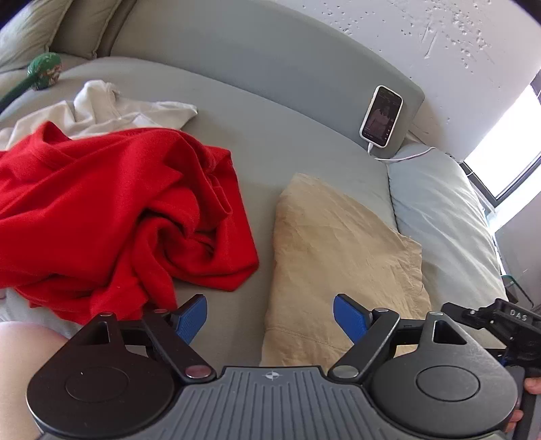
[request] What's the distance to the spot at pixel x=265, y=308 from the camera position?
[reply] 21.3 centimetres.
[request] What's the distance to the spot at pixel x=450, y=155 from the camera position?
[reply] 75.5 centimetres.
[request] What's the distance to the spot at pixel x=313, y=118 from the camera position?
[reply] 58.1 centimetres.
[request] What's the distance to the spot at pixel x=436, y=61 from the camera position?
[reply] 51.9 centimetres.
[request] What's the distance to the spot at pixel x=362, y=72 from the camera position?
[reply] 52.0 centimetres.
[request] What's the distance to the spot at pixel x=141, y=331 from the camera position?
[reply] 8.1 centimetres.
